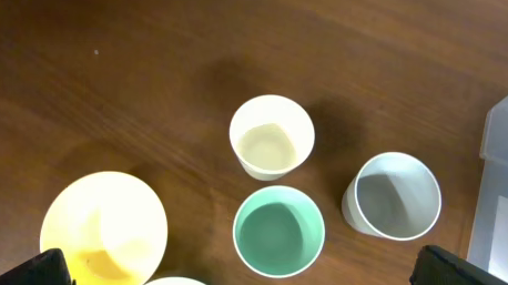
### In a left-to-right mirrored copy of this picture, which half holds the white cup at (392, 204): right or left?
left

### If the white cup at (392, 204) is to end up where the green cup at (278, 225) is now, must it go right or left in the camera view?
left

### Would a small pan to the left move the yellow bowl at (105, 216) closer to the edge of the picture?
no

